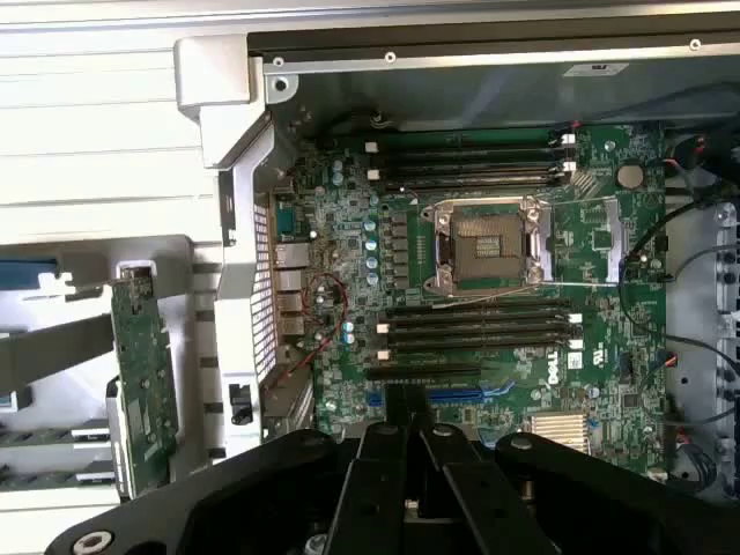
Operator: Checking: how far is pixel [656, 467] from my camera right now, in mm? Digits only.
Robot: 375
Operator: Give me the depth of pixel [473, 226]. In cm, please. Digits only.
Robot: 35.7
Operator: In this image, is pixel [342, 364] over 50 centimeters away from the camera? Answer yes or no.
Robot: no
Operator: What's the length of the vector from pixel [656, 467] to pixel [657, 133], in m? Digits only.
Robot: 0.274
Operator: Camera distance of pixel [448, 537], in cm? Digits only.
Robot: 7.7
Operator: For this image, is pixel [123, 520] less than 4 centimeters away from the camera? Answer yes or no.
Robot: no
